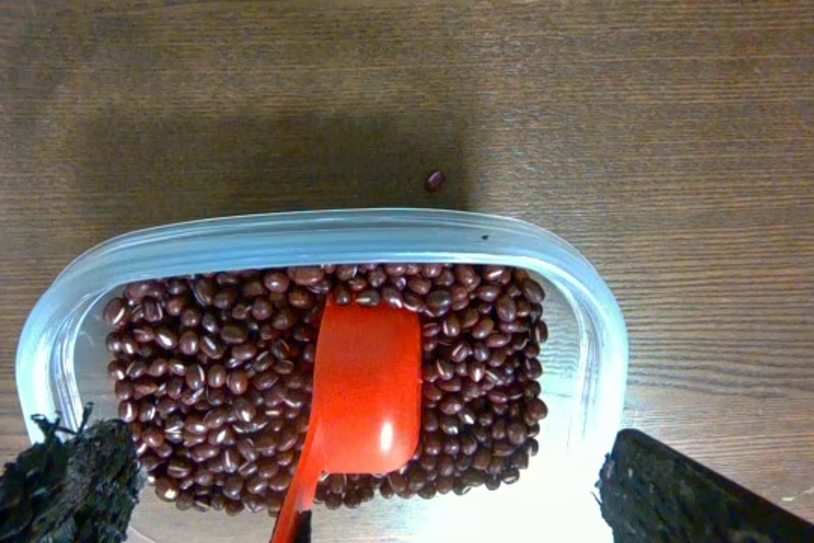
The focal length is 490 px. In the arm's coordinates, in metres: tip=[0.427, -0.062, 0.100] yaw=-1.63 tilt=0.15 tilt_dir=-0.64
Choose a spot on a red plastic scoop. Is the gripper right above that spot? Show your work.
Red plastic scoop: at (367, 398)
Where the gripper would land: (364, 345)
Offset right in the image ≈ 0.001 m
Offset up in the image ≈ -0.014 m
Image right, in the arm's axes = (cos(yaw), sin(yaw)) = (cos(-1.63), sin(-1.63)) = (-0.059, -0.998)
Image up, in the arm's axes = (-sin(yaw), cos(yaw)) = (0.998, -0.059)
Move = offset right × image right + offset up × image up = 0.001 × (-0.059, -0.998) + (-0.014) × (0.998, -0.059) = (-0.014, 0.000) m
Target = tip + move = (0.427, -0.062) + (-0.014, 0.000) = (0.413, -0.062) m
Length of the move = √((-0.014)² + 0.000²) = 0.014 m
Lined up (within 0.02 m)? 0.014 < 0.02, so yes
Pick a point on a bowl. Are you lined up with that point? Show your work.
Bowl: at (543, 506)
Where the gripper would land: (364, 345)
Offset right in the image ≈ 0.093 m
Offset up in the image ≈ -0.124 m
Image right, in the arm's axes = (cos(yaw), sin(yaw)) = (cos(-1.63), sin(-1.63)) = (-0.059, -0.998)
Image up, in the arm's axes = (-sin(yaw), cos(yaw)) = (0.998, -0.059)
Move = offset right × image right + offset up × image up = 0.093 × (-0.059, -0.998) + (-0.124) × (0.998, -0.059) = (-0.129, -0.085) m
Target = tip + move = (0.427, -0.062) + (-0.129, -0.085) = (0.298, -0.147) m
Length of the move = √((-0.129)² + (-0.085)²) = 0.154 m
Lined up (within 0.02 m)? 0.154 ≥ 0.02, so no
